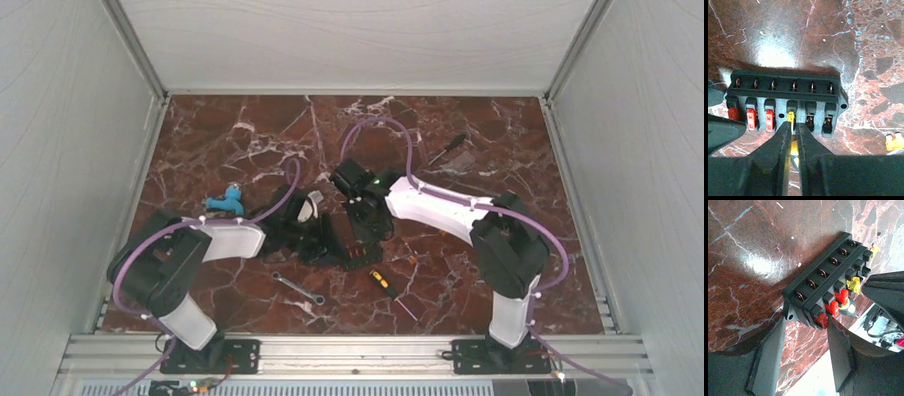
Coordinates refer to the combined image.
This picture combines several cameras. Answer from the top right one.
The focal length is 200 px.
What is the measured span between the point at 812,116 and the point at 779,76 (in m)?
0.043

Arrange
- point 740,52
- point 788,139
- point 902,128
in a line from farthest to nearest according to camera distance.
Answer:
point 902,128
point 740,52
point 788,139

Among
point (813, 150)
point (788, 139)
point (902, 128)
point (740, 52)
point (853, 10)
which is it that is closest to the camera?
point (813, 150)

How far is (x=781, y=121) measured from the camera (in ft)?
0.550

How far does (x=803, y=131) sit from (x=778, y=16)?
8.6cm

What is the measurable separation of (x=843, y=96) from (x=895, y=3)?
79 mm

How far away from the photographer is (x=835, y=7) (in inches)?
5.58

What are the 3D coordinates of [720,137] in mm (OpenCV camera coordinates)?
(-63, 29, 144)

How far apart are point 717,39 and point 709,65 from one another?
2.6 cm

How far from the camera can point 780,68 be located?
170mm

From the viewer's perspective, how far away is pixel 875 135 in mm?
207

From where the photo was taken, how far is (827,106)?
0.508 feet

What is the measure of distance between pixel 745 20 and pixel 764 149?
0.104 m

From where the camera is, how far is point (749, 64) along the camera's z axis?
16.9cm

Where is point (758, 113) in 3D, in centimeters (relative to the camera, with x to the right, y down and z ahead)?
(-3.9, 1.3, 16.3)

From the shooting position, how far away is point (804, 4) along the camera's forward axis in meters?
0.141

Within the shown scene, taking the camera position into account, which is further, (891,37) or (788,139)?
(891,37)

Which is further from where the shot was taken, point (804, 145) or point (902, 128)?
point (902, 128)

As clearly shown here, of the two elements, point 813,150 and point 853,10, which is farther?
point 853,10

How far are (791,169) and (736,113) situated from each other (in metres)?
0.123

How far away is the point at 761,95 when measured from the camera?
6.18 inches

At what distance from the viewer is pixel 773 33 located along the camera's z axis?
15.3cm

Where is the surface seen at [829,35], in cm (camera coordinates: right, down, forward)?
(1.7, -4.7, 15.3)
